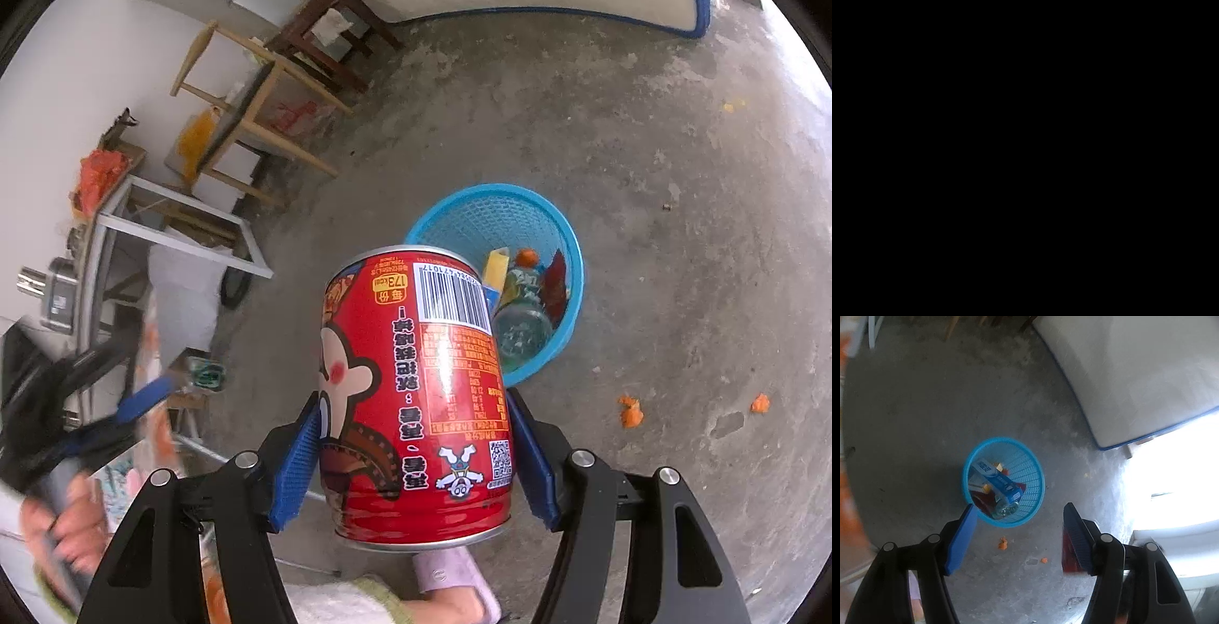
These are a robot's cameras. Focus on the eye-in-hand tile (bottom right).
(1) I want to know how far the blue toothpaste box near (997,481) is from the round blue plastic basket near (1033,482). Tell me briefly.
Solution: It's about 145 mm.
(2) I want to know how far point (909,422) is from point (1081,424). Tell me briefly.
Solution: It's about 1038 mm.
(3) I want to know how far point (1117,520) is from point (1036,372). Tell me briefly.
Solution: It's about 1271 mm.
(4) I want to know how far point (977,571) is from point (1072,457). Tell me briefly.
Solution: It's about 781 mm.
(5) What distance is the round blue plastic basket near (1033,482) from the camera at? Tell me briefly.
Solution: Its depth is about 528 mm.
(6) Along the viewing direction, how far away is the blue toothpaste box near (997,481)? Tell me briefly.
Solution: It's roughly 420 mm from the lens.
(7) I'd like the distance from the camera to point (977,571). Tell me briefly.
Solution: Around 527 mm.
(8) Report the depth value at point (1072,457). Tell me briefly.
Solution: It's about 966 mm away.
